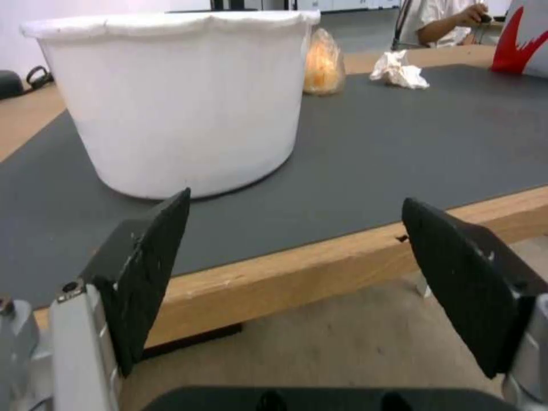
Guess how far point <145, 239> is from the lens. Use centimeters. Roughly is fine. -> The depth is 9 centimeters.
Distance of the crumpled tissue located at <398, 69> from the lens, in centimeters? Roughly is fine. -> Around 45 centimeters.
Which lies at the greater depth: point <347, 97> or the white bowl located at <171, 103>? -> Point <347, 97> lies farther out.
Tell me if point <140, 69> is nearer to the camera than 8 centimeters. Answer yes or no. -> no
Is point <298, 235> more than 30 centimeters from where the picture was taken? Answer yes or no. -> no
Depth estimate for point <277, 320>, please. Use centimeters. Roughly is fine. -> Roughly 114 centimeters.
